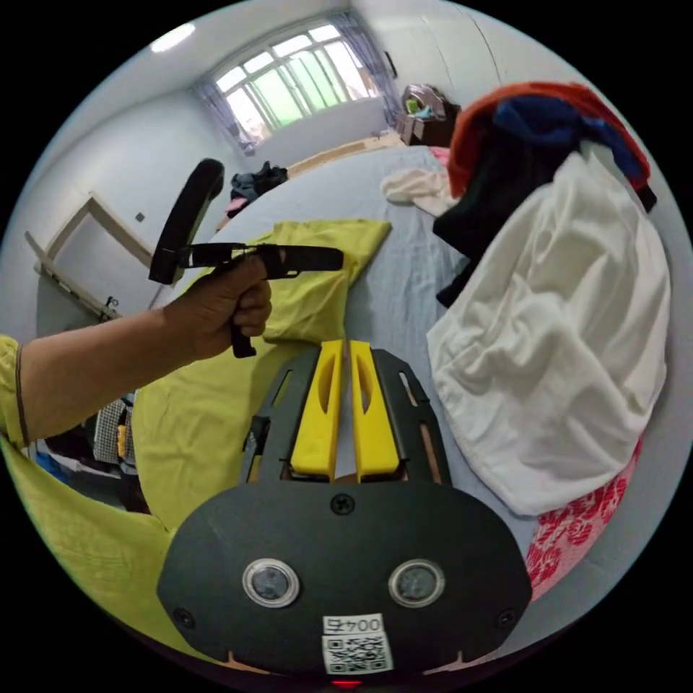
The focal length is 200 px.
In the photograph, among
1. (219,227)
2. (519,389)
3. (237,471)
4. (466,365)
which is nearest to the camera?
(519,389)

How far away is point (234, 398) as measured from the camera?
30.8 cm

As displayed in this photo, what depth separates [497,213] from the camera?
14.1 centimetres

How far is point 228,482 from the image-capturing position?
246mm

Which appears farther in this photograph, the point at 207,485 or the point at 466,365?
the point at 207,485

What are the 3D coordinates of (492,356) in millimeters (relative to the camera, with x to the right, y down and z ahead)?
(134, 4, 159)

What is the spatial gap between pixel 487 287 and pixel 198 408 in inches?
19.70

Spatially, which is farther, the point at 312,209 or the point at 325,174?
the point at 325,174

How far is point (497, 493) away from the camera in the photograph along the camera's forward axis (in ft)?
0.450

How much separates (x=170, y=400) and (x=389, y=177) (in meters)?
0.778

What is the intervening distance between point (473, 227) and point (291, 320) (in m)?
0.285

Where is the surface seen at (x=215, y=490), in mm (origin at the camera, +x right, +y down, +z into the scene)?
(-223, 233, 246)

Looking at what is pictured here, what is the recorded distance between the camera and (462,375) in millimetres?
188

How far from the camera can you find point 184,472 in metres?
0.282

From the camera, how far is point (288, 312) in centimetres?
32.6

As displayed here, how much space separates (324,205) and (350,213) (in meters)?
0.138

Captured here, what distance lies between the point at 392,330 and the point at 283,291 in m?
0.227

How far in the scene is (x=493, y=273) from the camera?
0.497 ft

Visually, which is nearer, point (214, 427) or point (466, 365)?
point (466, 365)

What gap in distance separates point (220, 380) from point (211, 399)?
0.138ft

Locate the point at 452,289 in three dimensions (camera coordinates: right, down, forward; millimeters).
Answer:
(144, -87, 250)

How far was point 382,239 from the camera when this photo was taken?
350 mm

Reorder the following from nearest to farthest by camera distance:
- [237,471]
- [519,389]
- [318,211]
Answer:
[519,389]
[237,471]
[318,211]
